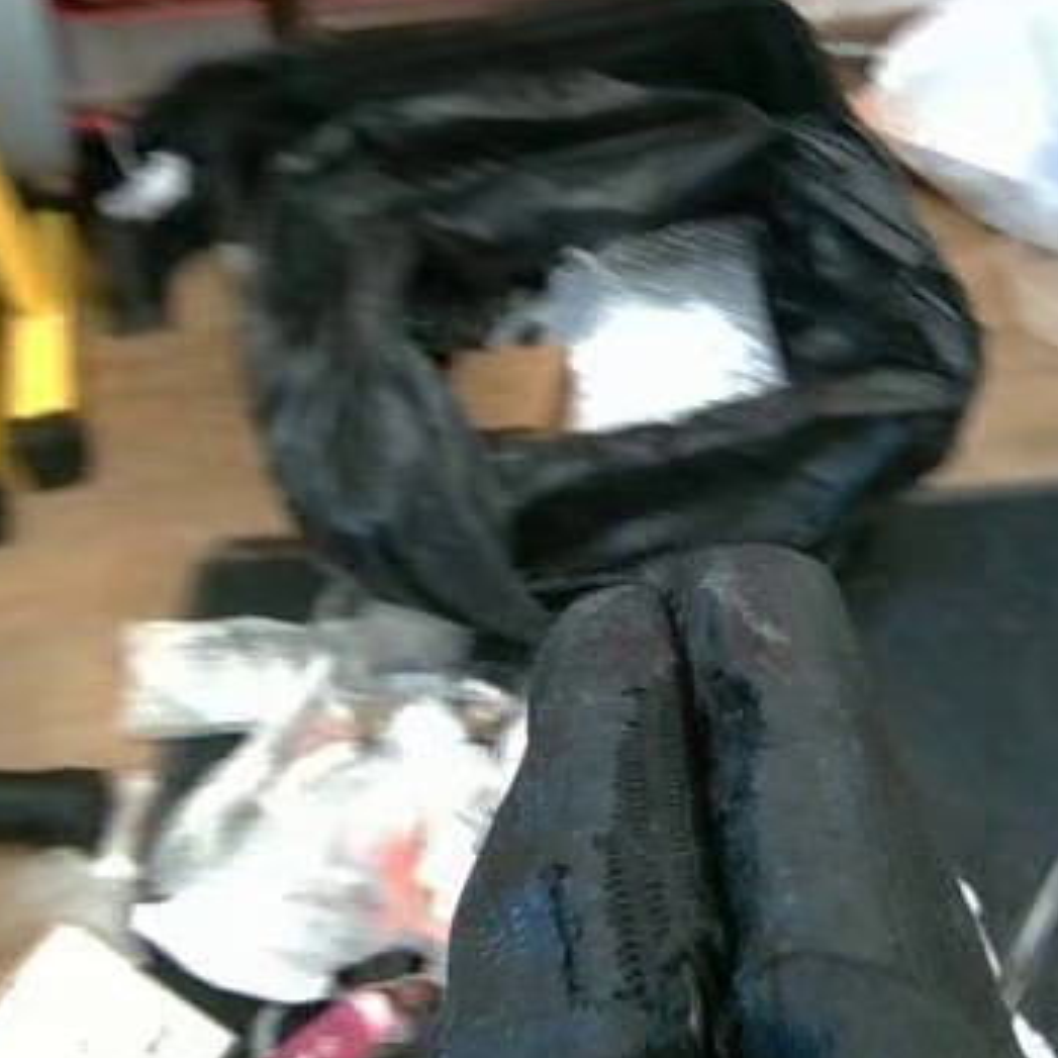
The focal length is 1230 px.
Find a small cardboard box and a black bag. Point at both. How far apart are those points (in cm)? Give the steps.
Small cardboard box: at (513, 389), depth: about 89.3 cm
Black bag: at (438, 159), depth: about 95.5 cm
Gap in the image plane: about 19.3 cm
Depth gap = 95.5 - 89.3 = 6.2 cm
Distance = sqrt(gap in the image plane^2 + depth gap^2) = sqrt(19.3^2 + 6.2^2) = 20.3 cm
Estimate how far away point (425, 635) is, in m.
0.871
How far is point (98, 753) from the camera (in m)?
0.871
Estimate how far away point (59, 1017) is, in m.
0.738
